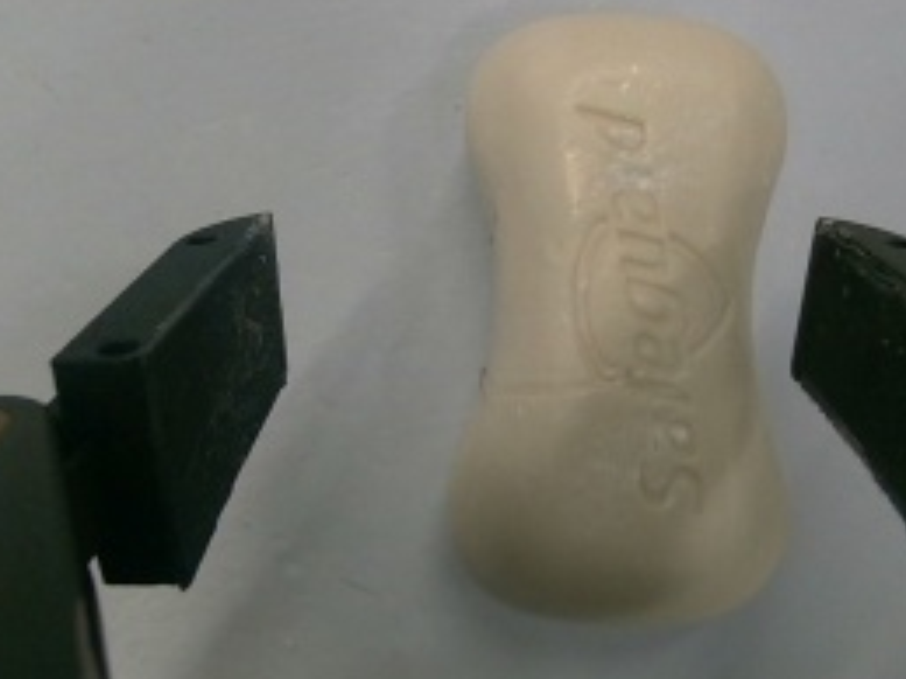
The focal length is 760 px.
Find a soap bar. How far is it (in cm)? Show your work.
Position in the image: (620, 502)
Edge pixels: (617, 15), (617, 621)
Size in the image = 621 - 15 = 606 px
Real size ≈ 9.1 cm
Distance = focal length × real size / size in the image = 760 × 9.1 / 606 = 11.4 cm
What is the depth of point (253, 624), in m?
0.131
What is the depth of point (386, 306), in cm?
13.9
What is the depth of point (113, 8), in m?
0.143
